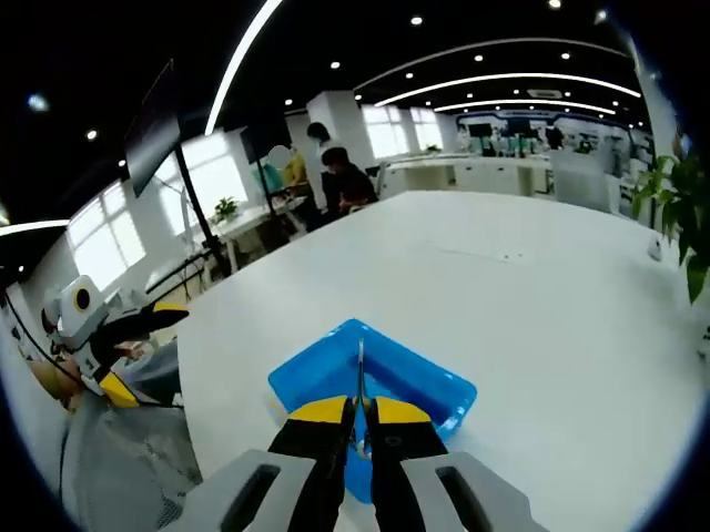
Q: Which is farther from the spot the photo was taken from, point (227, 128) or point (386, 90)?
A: point (386, 90)
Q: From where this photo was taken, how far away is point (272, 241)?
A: roughly 268 cm
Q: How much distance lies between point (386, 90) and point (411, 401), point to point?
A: roughly 558 cm
